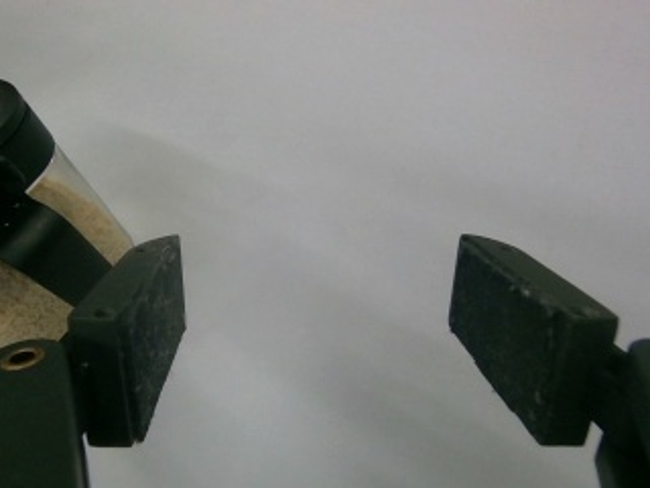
Q1. In this picture, how far from the camera is the spot at pixel x=238, y=352? No need to be exact.
A1. Approximately 16 centimetres

Q2. Camera distance of the spot at pixel x=592, y=80? No need to be exact.
A2. Approximately 22 centimetres

Q3. The spot at pixel x=187, y=196 and the spot at pixel x=632, y=263: which of them is farther from the lens?
A3. The spot at pixel x=187, y=196

